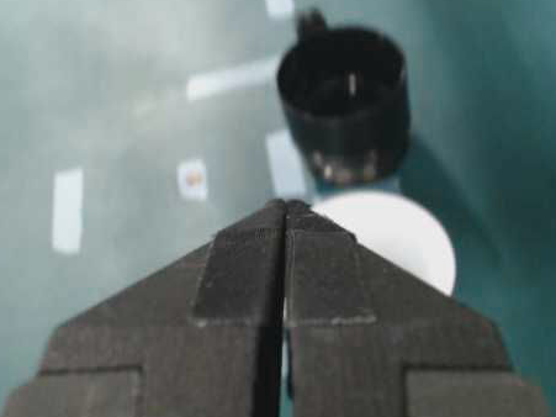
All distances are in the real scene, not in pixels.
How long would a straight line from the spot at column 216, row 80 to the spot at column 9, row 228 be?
6.3 inches

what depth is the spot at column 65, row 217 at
18.7 inches

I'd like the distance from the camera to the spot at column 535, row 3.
20.9 inches

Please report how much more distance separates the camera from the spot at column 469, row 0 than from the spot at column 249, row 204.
3.0 inches

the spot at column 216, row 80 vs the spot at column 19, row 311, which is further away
the spot at column 216, row 80

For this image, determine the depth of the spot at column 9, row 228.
18.7 inches

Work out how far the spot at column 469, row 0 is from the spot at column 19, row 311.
13.8 inches

